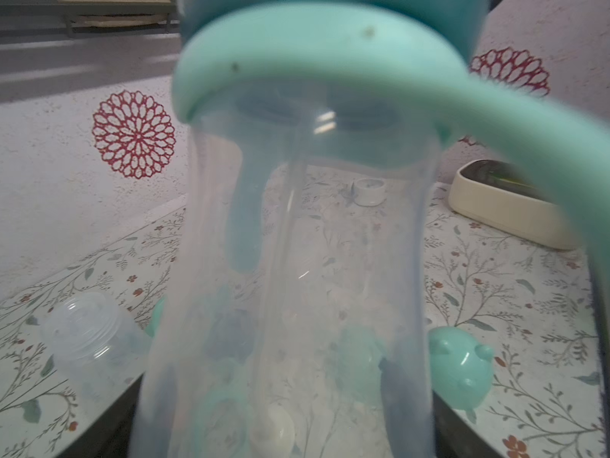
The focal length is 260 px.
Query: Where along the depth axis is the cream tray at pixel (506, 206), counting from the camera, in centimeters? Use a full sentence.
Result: The depth of the cream tray at pixel (506, 206) is 45.9 centimeters.
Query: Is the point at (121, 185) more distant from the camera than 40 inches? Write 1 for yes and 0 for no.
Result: 0
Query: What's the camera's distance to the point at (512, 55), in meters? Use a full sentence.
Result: From the lens, the point at (512, 55) is about 0.496 meters away.
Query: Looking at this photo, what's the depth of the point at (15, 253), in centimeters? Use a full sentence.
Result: The distance from the camera to the point at (15, 253) is 41.3 centimeters.
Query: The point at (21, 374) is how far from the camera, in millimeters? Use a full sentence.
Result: From the lens, the point at (21, 374) is about 294 millimeters away.
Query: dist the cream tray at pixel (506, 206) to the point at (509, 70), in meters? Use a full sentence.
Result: The distance separating the cream tray at pixel (506, 206) and the point at (509, 70) is roughly 0.249 meters.
